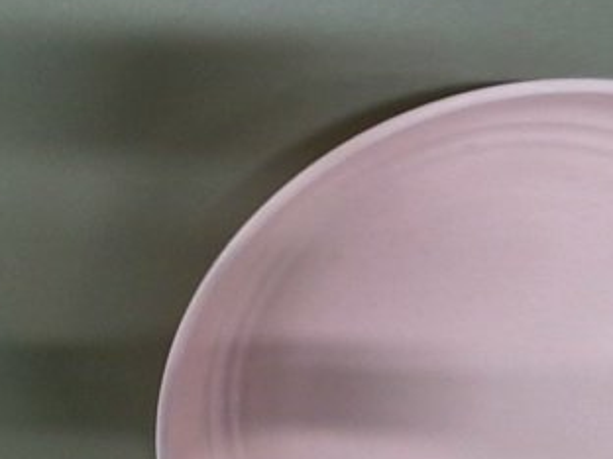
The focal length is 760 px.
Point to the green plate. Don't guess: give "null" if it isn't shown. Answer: null
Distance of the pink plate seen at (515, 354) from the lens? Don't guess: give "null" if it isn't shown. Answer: 22cm.
